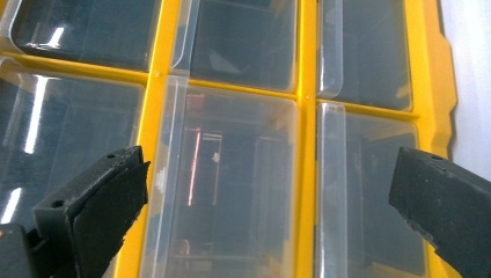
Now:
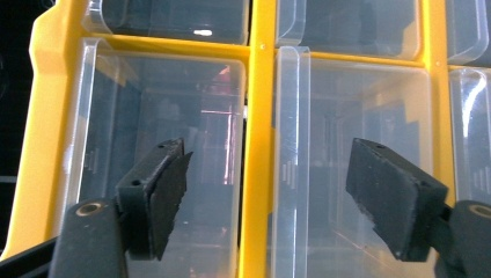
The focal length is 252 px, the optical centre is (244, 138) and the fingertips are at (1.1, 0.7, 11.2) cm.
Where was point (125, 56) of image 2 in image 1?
[35, 74]
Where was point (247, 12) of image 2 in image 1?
[150, 44]
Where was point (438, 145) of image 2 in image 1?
[303, 163]
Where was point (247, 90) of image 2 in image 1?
[141, 111]
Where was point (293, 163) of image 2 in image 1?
[163, 173]
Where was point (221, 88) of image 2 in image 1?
[125, 107]
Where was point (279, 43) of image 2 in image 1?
[172, 72]
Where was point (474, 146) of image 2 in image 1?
[327, 165]
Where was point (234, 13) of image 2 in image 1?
[140, 44]
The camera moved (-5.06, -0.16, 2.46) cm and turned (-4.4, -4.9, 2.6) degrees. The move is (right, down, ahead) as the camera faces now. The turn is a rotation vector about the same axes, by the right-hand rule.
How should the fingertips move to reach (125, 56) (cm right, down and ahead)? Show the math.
Match in image 1: (35, 74)
Lens distortion: small
With the camera's turn undone = (35, 74) rotated by (4.4, 4.9, -2.6) degrees = (62, 67)
Shift in x = 62 − 125 = -63 px
Pixels from centre = 62 − 244 = -182 px
Depth = (focal length × move right − pixels from centre × move ahead) / shift = (252 × (-5.06) − (-182) × 2.46) / (-63) = (-1275.12 − (-447.72)) / (-63) = -827.4 / (-63) = 13.1 cm
Right of the camera = (x − centre x) × depth / focal length = (125 − 244) × 13.1 / 252 = -6.2 cm
Down from the camera = (y − centre y) × depth / focal length = (56 − 138) × 13.1 / 252 = -4.3 cm
From the fingertips = (right, down, depth) − fingertips = (-6.2, -4.3, 13.1) − (1.1, 0.7, 11.2) = (-7.3, -5.0, 1.9) cm
Is that point where the fingertips would close? no
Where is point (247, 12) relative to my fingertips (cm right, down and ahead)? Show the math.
Match in image 1: (150, 44)
Lens distortion: small
With the camera's turn undone = (150, 44) rotated by (4.4, 4.9, -2.6) degrees = (167, 28)
Shift in x = 167 − 247 = -80 px
Pixels from centre = 167 − 244 = -77 px
Depth = (focal length × move right − pixels from centre × move ahead) / shift = (252 × (-5.06) − (-77) × 2.46) / (-80) = (-1275.12 − (-189.42)) / (-80) = -1085.7 / (-80) = 13.6 cm
Right of the camera = (x − centre x) × depth / focal length = (247 − 244) × 13.6 / 252 = 0.2 cm
Down from the camera = (y − centre y) × depth / focal length = (12 − 138) × 13.6 / 252 = -6.8 cm
From the fingertips = (right, down, depth) − fingertips = (0.2, -6.8, 13.6) − (1.1, 0.7, 11.2) = (-0.9, -7.5, 2.4) cm
Is that point where the fingertips would close? no
